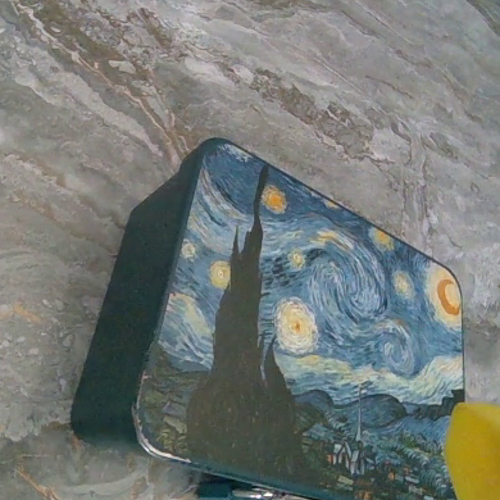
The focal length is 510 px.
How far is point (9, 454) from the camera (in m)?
0.205
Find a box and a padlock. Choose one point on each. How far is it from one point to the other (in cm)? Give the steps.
Box: pixel (305, 332), depth ≈ 20.7 cm
Padlock: pixel (232, 491), depth ≈ 22.3 cm
Difference in the image plane ≈ 7.9 cm
Depth difference = 22.3 − 20.7 = 1.6 cm
Distance = √(difference in the image plane² + depth difference²) = √(7.9² + 1.6²) = 8.1 cm
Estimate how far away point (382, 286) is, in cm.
24.0
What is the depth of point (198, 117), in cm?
31.3
